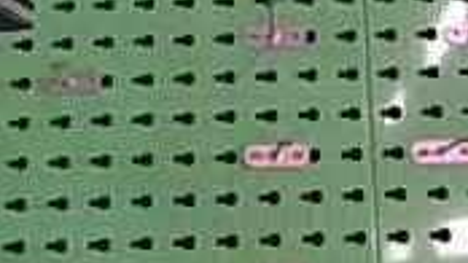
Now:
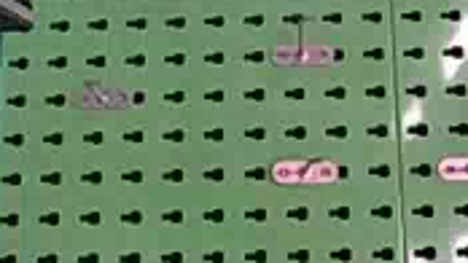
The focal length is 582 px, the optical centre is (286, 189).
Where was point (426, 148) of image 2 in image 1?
[399, 131]
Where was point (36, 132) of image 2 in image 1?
[1, 117]
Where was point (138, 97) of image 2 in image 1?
[106, 81]
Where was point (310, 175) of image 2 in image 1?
[282, 159]
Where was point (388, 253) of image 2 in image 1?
[361, 237]
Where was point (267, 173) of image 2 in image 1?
[238, 156]
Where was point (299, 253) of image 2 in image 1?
[271, 237]
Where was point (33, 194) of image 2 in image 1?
out of view
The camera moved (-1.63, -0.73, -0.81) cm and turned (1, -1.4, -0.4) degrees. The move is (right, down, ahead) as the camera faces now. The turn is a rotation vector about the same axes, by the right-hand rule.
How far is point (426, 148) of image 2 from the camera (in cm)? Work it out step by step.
In image 1: (399, 131)
Lens distortion: small
With the camera's turn undone = (399, 131) rotated by (-1, 1.4, 0.4) degrees = (414, 142)
Shift in x = 414 - 426 = -12 px
Pixels from centre = 414 - 286 = 128 px
Depth = (focal length × move right - pixels from centre × move ahead) / shift = (582 × (-1.63) - 128 × (-0.81)) / (-12) = (-948.66 - (-103.68)) / (-12) = -844.98 / (-12) = 70.4 cm
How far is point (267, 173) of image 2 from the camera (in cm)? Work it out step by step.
In image 1: (238, 156)
Lens distortion: small
With the camera's turn undone = (238, 156) rotated by (-1, 1.4, 0.4) degrees = (253, 166)
Shift in x = 253 - 267 = -14 px
Pixels from centre = 253 - 286 = -33 px
Depth = (focal length × move right - pixels from centre × move ahead) / shift = (582 × (-1.63) - (-33) × (-0.81)) / (-14) = (-948.66 - 26.73) / (-14) = -975.39 / (-14) = 69.7 cm
